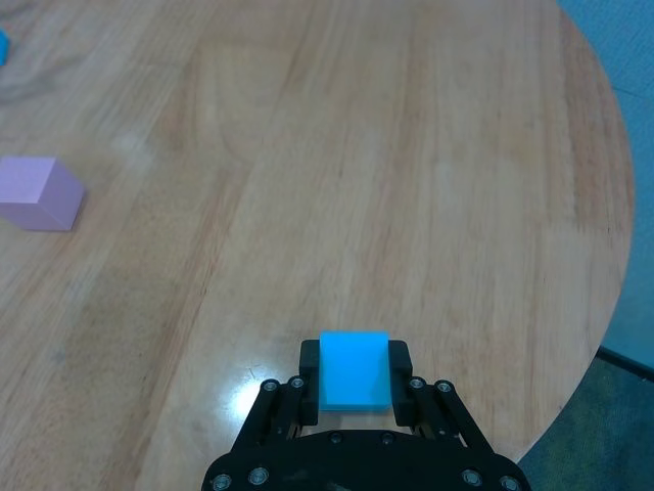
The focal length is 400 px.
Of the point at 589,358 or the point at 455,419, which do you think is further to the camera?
the point at 589,358

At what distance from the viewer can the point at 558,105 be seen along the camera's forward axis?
0.898 feet

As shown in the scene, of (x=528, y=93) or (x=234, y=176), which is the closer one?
(x=234, y=176)

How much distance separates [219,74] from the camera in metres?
0.291

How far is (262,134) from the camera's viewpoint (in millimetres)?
266

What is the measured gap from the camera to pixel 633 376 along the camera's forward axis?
850 millimetres

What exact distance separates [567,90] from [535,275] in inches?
5.88

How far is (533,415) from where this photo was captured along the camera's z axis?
18.9cm

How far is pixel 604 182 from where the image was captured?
0.246 meters

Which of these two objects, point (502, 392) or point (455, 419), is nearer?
point (455, 419)

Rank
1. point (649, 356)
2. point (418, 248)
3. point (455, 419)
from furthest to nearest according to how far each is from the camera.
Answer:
point (649, 356) → point (418, 248) → point (455, 419)

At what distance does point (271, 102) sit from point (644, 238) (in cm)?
59.5

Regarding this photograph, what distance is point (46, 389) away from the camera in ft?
0.644

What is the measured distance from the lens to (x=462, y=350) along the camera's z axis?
0.664ft

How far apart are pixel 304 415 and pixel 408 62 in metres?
0.258

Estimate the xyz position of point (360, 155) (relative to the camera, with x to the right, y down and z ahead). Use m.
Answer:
(0.021, -0.058, 0.257)

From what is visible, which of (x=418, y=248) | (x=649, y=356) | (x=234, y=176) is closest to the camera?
(x=418, y=248)

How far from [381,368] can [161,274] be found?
132mm

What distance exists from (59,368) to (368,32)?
302 mm

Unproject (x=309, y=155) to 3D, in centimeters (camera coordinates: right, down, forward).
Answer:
(-1.1, -5.8, 25.7)

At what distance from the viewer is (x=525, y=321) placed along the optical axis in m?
0.208

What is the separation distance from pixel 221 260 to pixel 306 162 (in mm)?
82

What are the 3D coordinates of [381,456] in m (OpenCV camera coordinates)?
(0.013, 0.051, 0.099)
